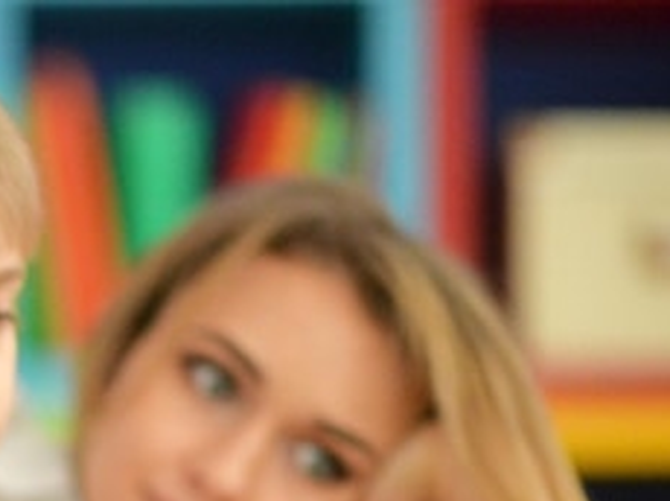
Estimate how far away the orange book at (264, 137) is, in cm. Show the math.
Opposite edges: (270, 80), (270, 177)
Physical span: about 4.6 cm
Span in pixels = 177 - 80 = 97 px
Focal length: about 5690 px
Depth = focal length * physical span / span in pixels = 5690 * 4.6 / 97 = 269.8 cm
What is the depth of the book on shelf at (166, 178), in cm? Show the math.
Opposite edges: (131, 76), (150, 251)
Physical span: about 8.3 cm
Span in pixels = sqrt((150 - 131)^2 + (251 - 76)^2) = 176 px
Depth = focal length * physical span / span in pixels = 5690 * 8.3 / 176 = 268.3 cm
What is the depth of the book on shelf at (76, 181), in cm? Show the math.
Opposite edges: (48, 53), (83, 338)
Physical span: about 13.6 cm
Span in pixels = sqrt((83 - 48)^2 + (338 - 53)^2) = 287 px
Depth = focal length * physical span / span in pixels = 5690 * 13.6 / 287 = 269.6 cm
